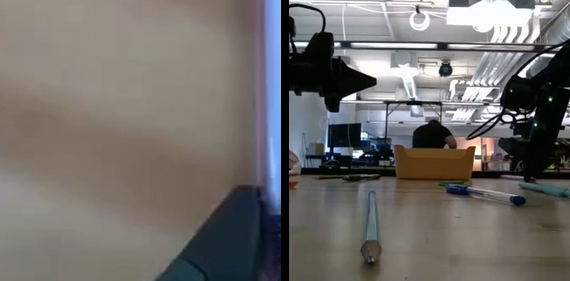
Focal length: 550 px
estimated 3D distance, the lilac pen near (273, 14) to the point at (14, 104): 2.3 inches
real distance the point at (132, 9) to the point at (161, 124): 1.0 inches
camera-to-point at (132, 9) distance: 4.6 inches
